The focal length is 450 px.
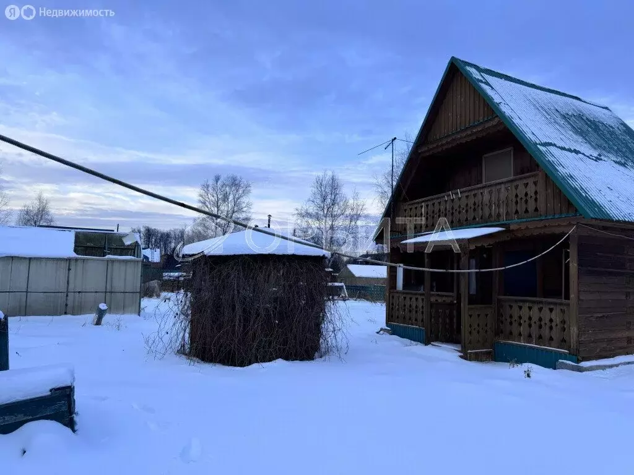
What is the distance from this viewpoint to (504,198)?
1084cm

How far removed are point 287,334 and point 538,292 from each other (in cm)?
671

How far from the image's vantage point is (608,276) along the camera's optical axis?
10.0m

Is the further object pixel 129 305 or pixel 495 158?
pixel 129 305

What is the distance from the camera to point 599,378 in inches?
344

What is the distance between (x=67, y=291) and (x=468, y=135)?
1618 cm

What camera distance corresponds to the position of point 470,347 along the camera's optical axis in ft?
35.4

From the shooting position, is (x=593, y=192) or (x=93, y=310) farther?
(x=93, y=310)

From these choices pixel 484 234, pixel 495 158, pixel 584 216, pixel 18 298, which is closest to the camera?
pixel 584 216

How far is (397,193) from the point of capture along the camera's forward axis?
15.2 metres

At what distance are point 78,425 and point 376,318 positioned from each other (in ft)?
54.0

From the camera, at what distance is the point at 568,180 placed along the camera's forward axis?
30.2ft

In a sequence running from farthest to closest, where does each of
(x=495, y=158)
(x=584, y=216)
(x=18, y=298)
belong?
1. (x=18, y=298)
2. (x=495, y=158)
3. (x=584, y=216)

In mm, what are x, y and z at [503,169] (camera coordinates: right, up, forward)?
(5068, 1864, 12297)

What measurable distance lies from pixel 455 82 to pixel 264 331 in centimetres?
905

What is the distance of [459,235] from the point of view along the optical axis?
435 inches

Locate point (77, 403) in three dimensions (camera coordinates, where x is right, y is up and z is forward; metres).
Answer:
(-3.01, -2.09, 5.69)

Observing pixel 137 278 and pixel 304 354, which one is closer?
pixel 304 354

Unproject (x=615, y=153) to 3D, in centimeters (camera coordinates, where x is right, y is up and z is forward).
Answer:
(800, 226, 1209)

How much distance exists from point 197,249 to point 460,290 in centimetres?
701

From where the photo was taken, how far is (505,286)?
42.3ft

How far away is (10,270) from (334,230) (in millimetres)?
31893

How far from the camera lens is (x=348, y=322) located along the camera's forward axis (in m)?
18.1
